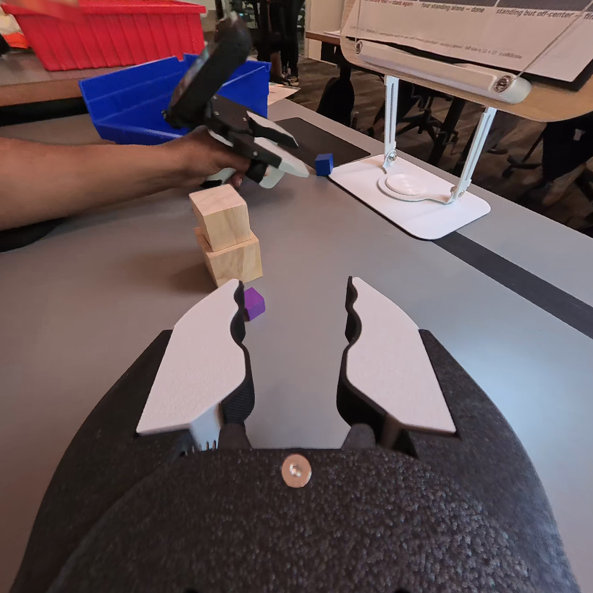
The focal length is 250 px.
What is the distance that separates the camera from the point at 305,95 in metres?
3.323

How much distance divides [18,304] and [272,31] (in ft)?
12.984

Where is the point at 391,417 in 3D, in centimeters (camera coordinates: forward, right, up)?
(6.3, 2.4, -3.1)

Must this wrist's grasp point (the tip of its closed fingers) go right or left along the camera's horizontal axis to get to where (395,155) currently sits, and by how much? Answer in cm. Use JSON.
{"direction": "right", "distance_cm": 17.2}

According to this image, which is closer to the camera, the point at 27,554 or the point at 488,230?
the point at 27,554

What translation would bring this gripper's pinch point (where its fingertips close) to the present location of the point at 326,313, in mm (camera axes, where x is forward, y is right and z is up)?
(109, 31, -26)

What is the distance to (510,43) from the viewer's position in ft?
0.694

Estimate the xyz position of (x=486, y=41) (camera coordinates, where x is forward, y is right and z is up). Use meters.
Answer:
(0.223, 0.170, 0.228)

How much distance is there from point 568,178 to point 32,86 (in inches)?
98.64

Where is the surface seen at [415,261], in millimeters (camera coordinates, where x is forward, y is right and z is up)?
(305, 146, 43)

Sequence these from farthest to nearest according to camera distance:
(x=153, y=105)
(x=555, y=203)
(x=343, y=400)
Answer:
(x=555, y=203), (x=153, y=105), (x=343, y=400)

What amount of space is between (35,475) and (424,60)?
0.479m

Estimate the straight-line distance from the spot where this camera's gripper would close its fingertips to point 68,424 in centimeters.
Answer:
20.1

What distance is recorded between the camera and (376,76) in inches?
158.17

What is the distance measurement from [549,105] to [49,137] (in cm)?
78.6

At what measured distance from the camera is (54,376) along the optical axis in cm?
20.5

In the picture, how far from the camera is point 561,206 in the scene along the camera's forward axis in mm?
1684

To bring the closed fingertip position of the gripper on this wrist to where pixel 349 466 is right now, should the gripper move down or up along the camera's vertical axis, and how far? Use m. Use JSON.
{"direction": "down", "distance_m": 0.043}

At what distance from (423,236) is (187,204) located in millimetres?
337

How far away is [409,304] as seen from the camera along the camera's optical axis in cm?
26.3

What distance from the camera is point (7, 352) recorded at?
217 millimetres

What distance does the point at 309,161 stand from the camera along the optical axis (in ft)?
1.530

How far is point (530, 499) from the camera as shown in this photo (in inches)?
1.93

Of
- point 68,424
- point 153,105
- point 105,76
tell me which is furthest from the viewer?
point 153,105

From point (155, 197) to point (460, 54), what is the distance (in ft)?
1.325

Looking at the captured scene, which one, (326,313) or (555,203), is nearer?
(326,313)

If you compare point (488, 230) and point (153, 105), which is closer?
point (488, 230)
